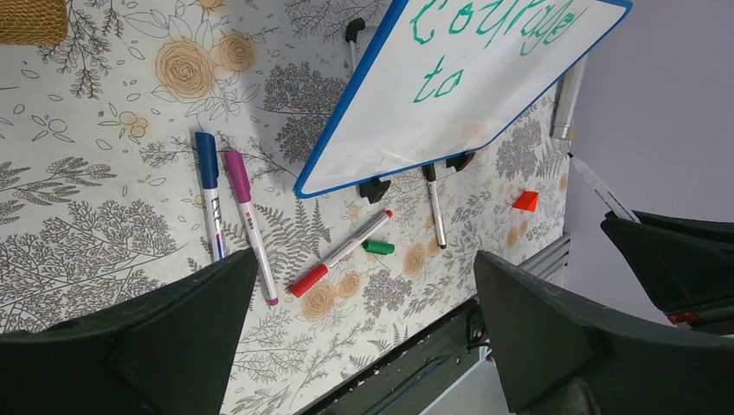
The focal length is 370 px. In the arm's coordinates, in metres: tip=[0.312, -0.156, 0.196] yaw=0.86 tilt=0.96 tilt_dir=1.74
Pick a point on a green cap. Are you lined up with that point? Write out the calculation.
Green cap: pixel (376, 246)
Where the gripper would land, going straight down: (204, 202)
Gap right in the image ≈ 0.178 m
Gap up in the image ≈ -0.069 m
Image right, in the arm's axes = (cos(yaw), sin(yaw)) = (cos(0.86), sin(0.86)) = (0.652, 0.758)
Image up, in the arm's axes = (-sin(yaw), cos(yaw)) = (-0.758, 0.652)
Move = gap right · image right + gap up · image up = 0.178 · (0.652, 0.758) + (-0.069) · (-0.758, 0.652) = (0.168, 0.090) m
Target = tip + move = (0.312, -0.156) + (0.168, 0.090) = (0.480, -0.066) m
Length of the move = √(0.168² + 0.090²) = 0.191 m
Lined up (within 0.02 m)? 0.191 ≥ 0.02, so no
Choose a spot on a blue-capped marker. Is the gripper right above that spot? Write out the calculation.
Blue-capped marker: pixel (205, 138)
Where the gripper would land, going straight down: (204, 202)
Gap right in the image ≈ 0.002 m
Gap up in the image ≈ 0.048 m
Image right, in the arm's axes = (cos(yaw), sin(yaw)) = (cos(0.86), sin(0.86)) = (0.652, 0.758)
Image up, in the arm's axes = (-sin(yaw), cos(yaw)) = (-0.758, 0.652)
Move = gap right · image right + gap up · image up = 0.002 · (0.652, 0.758) + 0.048 · (-0.758, 0.652) = (-0.035, 0.033) m
Target = tip + move = (0.312, -0.156) + (-0.035, 0.033) = (0.277, -0.123) m
Length of the move = √((-0.035)² + 0.033²) = 0.048 m
Lined up (within 0.02 m)? 0.048 ≥ 0.02, so no
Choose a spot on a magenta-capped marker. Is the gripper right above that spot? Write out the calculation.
Magenta-capped marker: pixel (235, 164)
Where the gripper would land, going straight down: (204, 202)
Gap right in the image ≈ 0.025 m
Gap up in the image ≈ 0.028 m
Image right, in the arm's axes = (cos(yaw), sin(yaw)) = (cos(0.86), sin(0.86)) = (0.652, 0.758)
Image up, in the arm's axes = (-sin(yaw), cos(yaw)) = (-0.758, 0.652)
Move = gap right · image right + gap up · image up = 0.025 · (0.652, 0.758) + 0.028 · (-0.758, 0.652) = (-0.005, 0.037) m
Target = tip + move = (0.312, -0.156) + (-0.005, 0.037) = (0.307, -0.119) m
Length of the move = √((-0.005)² + 0.037²) = 0.037 m
Lined up (within 0.02 m)? 0.037 ≥ 0.02, so no
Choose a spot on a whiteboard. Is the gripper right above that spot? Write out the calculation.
Whiteboard: pixel (465, 60)
Where the gripper would land, going straight down: (204, 202)
Gap right in the image ≈ 0.141 m
Gap up in the image ≈ 0.103 m
Image right, in the arm's axes = (cos(yaw), sin(yaw)) = (cos(0.86), sin(0.86)) = (0.652, 0.758)
Image up, in the arm's axes = (-sin(yaw), cos(yaw)) = (-0.758, 0.652)
Move = gap right · image right + gap up · image up = 0.141 · (0.652, 0.758) + 0.103 · (-0.758, 0.652) = (0.014, 0.174) m
Target = tip + move = (0.312, -0.156) + (0.014, 0.174) = (0.326, 0.018) m
Length of the move = √(0.014² + 0.174²) = 0.175 m
Lined up (within 0.02 m)? 0.175 ≥ 0.02, so no
